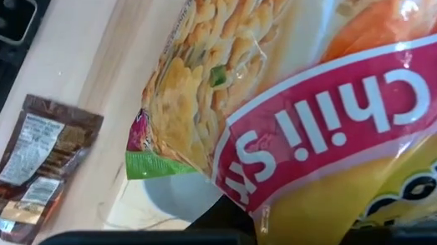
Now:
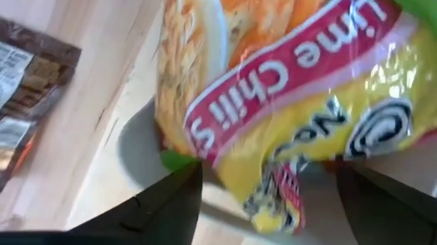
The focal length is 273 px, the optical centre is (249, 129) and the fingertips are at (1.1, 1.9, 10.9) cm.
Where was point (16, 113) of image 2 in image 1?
[48, 173]
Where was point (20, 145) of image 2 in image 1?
[49, 201]
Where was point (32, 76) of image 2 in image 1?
[63, 141]
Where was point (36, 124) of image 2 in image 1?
[64, 182]
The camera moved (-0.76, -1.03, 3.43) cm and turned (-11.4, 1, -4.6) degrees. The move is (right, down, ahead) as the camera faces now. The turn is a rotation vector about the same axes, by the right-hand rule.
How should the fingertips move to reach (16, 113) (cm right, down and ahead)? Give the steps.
In image 1: (48, 173)
Lens distortion: small
Without the rotation = (48, 173) rotated by (11.4, -1, 4.6) degrees = (41, 102)
Shift in x = 41 - 16 = 25 px
Pixels from centre = 41 - 249 = -208 px
Depth = (focal length × move right - pixels from centre × move ahead) / shift = (273 × (-0.76) - (-208) × 3.43) / 25 = (-207.48 - (-713.44)) / 25 = 505.96 / 25 = 20.2 cm
Right of the camera ≈ -17.5 cm
Down from the camera ≈ -1.1 cm
From the fingertips = (right, down, depth) - fingertips = (-17.5, -1.1, 20.2) - (1.1, 1.9, 10.9) = (-18.6, -3.0, 9.3) cm
Would closing now pinch that exact spot? no
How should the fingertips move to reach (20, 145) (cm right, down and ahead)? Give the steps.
In image 1: (49, 201)
Lens distortion: small
Without the rotation = (49, 201) rotated by (11.4, -1, 4.6) degrees = (44, 130)
Shift in x = 44 - 20 = 24 px
Pixels from centre = 44 - 249 = -205 px
Depth = (focal length × move right - pixels from centre × move ahead) / shift = (273 × (-0.76) - (-205) × 3.43) / 24 = (-207.48 - (-703.15)) / 24 = 495.67 / 24 = 20.7 cm
Right of the camera ≈ -17.7 cm
Down from the camera ≈ 1.3 cm
From the fingertips = (right, down, depth) - fingertips = (-17.7, 1.3, 20.7) - (1.1, 1.9, 10.9) = (-18.8, -0.6, 9.8) cm
Would closing now pinch that exact spot? no
